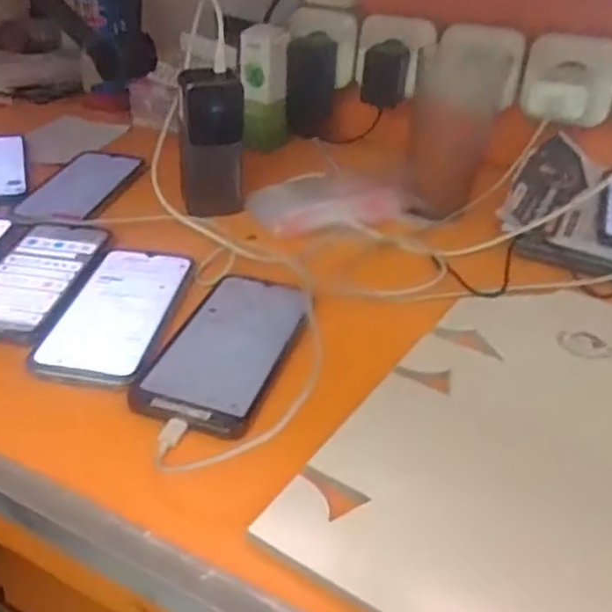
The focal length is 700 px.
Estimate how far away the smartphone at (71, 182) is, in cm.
73.2
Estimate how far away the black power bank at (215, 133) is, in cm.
66.7
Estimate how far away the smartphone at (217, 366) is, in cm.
49.4
